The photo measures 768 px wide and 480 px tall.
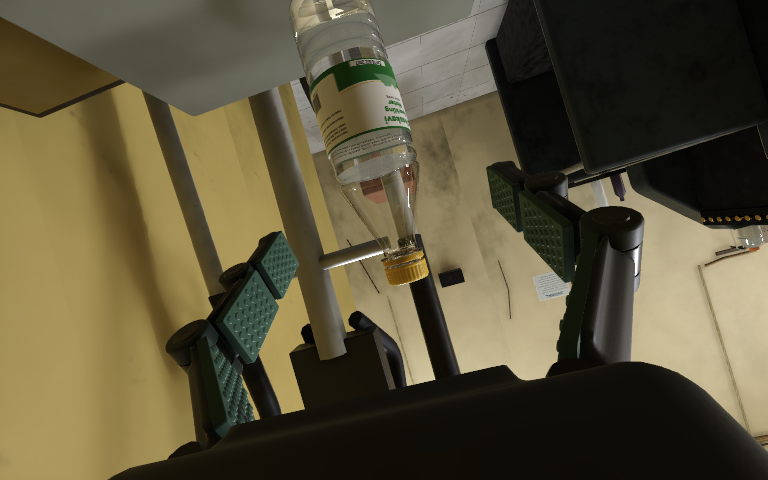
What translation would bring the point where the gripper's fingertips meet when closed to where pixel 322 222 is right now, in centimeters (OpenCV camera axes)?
(-29.2, -7.5, 131.8)

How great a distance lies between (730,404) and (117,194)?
4032mm

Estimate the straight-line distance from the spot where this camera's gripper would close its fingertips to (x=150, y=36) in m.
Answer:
0.218

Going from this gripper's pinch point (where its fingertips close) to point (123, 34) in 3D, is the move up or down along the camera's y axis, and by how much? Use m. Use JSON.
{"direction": "up", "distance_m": 0.131}

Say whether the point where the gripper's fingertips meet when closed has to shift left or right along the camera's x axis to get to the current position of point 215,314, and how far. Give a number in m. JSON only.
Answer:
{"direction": "left", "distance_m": 0.068}

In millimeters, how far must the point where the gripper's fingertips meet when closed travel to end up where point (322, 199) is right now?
1471

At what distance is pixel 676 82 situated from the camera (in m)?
1.112

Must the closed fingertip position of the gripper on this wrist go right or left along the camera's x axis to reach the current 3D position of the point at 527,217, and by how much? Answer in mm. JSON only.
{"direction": "right", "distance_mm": 57}

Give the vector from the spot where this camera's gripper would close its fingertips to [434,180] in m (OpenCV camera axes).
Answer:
(0.445, -0.518, 2.608)

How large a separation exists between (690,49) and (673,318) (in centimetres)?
233.4

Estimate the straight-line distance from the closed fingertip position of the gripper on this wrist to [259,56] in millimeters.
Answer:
211

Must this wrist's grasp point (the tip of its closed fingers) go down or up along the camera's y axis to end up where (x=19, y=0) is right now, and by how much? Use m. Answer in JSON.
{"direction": "up", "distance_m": 0.124}

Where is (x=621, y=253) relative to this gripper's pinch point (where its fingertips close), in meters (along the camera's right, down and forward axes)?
(0.067, 0.012, -0.080)

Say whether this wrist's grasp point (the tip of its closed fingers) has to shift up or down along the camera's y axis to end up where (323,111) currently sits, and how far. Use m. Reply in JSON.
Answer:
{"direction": "up", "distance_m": 0.081}

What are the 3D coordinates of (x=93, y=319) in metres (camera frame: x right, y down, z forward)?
(-0.390, 0.107, 0.422)

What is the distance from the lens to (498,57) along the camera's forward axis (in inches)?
72.52

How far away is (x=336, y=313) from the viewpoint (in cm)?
47.9

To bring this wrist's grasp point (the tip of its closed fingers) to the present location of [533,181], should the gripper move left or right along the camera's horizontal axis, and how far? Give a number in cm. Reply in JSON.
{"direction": "right", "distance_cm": 6.1}

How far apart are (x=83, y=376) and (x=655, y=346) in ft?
11.388

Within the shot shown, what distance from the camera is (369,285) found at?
2.887m
